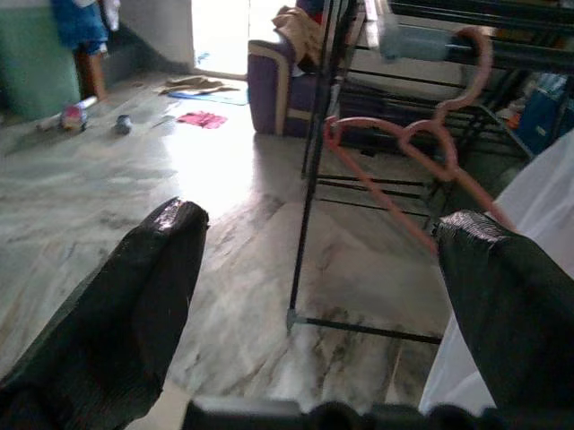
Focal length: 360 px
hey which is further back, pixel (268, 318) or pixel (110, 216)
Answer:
Pixel (110, 216).
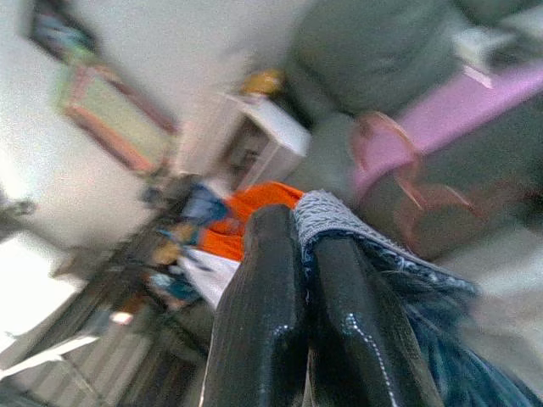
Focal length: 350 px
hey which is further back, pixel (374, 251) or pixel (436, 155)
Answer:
Pixel (436, 155).
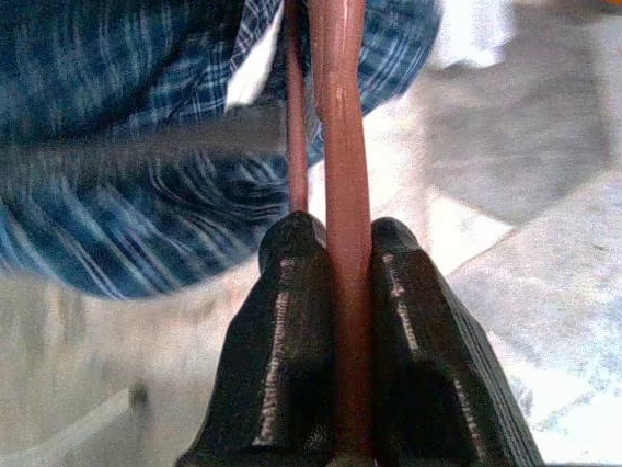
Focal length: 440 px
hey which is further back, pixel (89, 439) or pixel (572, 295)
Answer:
Pixel (89, 439).
